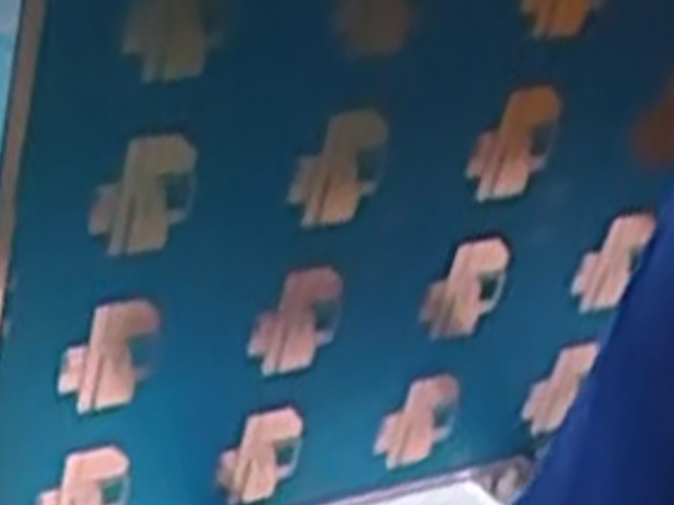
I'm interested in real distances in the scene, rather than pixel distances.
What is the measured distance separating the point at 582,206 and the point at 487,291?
0.056 m

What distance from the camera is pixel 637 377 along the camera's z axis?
30.9cm

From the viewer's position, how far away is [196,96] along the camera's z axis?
663 mm

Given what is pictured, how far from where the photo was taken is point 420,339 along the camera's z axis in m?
0.822

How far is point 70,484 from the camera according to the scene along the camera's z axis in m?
0.759

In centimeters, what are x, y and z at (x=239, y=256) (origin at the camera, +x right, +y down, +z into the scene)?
(-3.9, 0.1, 72.6)

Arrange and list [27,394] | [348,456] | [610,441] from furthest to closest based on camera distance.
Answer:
[348,456] > [27,394] > [610,441]

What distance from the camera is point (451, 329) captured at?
0.827m

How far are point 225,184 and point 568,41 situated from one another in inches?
6.13

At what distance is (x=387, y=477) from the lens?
871mm

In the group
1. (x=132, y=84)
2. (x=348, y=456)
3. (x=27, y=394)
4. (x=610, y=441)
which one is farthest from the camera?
(x=348, y=456)

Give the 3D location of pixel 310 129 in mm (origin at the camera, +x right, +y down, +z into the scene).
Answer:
(-10, -47, 704)

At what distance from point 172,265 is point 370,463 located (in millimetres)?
189

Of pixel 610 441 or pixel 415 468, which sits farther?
pixel 415 468

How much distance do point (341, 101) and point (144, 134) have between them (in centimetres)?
8.4

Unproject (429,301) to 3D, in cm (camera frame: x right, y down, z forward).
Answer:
(4.0, 2.1, 80.8)

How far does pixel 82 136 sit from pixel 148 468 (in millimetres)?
189

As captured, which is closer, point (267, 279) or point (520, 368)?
point (267, 279)

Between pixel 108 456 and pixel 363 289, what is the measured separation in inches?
5.04

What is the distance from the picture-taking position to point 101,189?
0.669 m

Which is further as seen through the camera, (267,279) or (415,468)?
(415,468)

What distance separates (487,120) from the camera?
0.753m

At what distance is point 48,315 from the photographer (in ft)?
2.273
